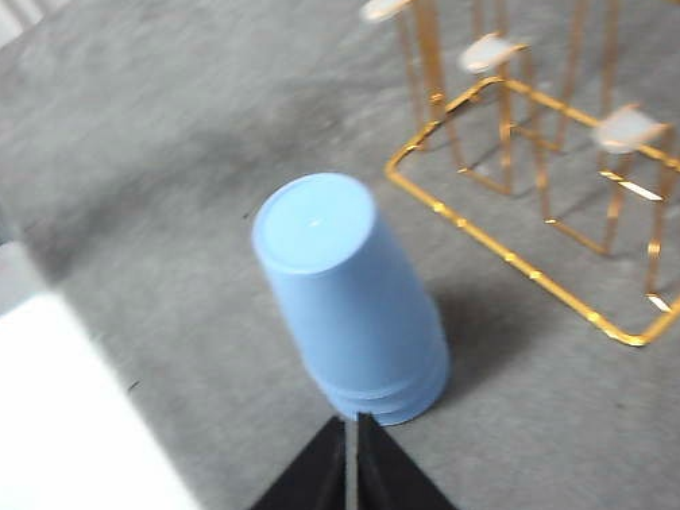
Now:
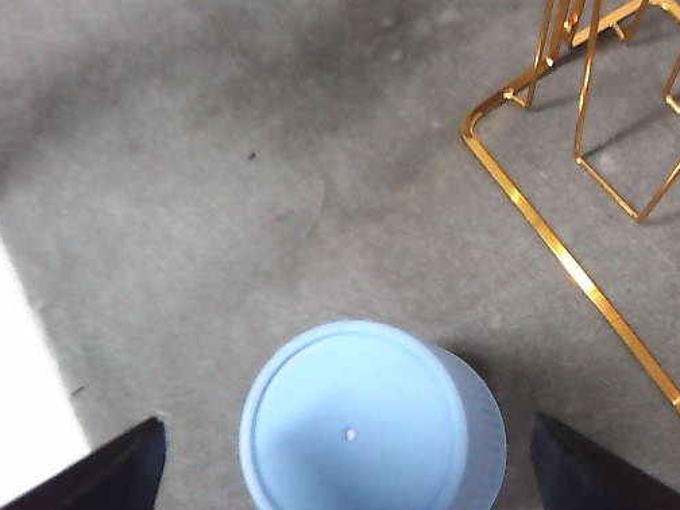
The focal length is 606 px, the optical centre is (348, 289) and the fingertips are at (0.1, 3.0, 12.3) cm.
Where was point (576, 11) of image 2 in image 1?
[440, 86]
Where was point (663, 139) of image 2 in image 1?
[515, 150]
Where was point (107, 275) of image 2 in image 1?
[149, 308]
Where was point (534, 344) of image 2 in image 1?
[458, 282]
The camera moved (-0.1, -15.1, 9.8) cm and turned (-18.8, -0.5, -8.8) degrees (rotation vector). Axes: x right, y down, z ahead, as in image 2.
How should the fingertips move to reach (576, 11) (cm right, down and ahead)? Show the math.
Same point in image 1: (440, 86)
Lens distortion: small
Without the rotation = (440, 86) rotated by (18.8, 0.5, 8.8) degrees = (516, -151)
Shift in y = -151 − 11 = -162 px
Pixels from centre = -151 − 289 = -440 px
Depth = (focal length × move down − pixels from centre × move ahead) ÷ shift = (606 × (-15.1) − (-440) × 9.8) ÷ (-162) = (-9150.6 − (-4312)) ÷ (-162) = -4838.6 ÷ (-162) = 29.9 cm
Right of the camera = (x − centre x) × depth ÷ focal length = (576 − 348) × 29.9 ÷ 606 = 11.2 cm
Down from the camera = (y − centre y) × depth ÷ focal length = (11 − 289) × 29.9 ÷ 606 = -13.7 cm
Offset = (right, down, depth) − fingertips = (11.2, -13.7, 29.9) − (0.1, 3.0, 12.3) = (11.1, -16.7, 17.6) cm
Would closing now pinch that exact spot? no
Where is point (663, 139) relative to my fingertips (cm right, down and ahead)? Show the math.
Same point in image 1: (515, 150)
Lens distortion: small
Without the rotation = (515, 150) rotated by (18.8, 0.5, 8.8) degrees = (583, -51)
Shift in y = -51 − 139 = -190 px
Pixels from centre = -51 − 289 = -340 px
Depth = (focal length × move down − pixels from centre × move ahead) ÷ shift = (606 × (-15.1) − (-340) × 9.8) ÷ (-190) = (-9150.6 − (-3332)) ÷ (-190) = -5818.6 ÷ (-190) = 30.6 cm
Right of the camera = (x − centre x) × depth ÷ focal length = (663 − 348) × 30.6 ÷ 606 = 15.9 cm
Down from the camera = (y − centre y) × depth ÷ focal length = (139 − 289) × 30.6 ÷ 606 = -7.6 cm
Offset = (right, down, depth) − fingertips = (15.9, -7.6, 30.6) − (0.1, 3.0, 12.3) = (15.8, -10.6, 18.3) cm
Would closing now pinch that exact spot? no
